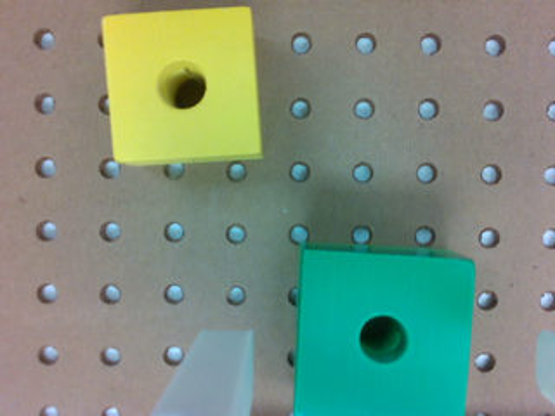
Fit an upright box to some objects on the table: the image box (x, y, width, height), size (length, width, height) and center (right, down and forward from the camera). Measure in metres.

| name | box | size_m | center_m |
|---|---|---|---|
| yellow cube | [102, 7, 160, 158] | [0.050, 0.050, 0.031] | [-0.032, -0.042, 0.196] |

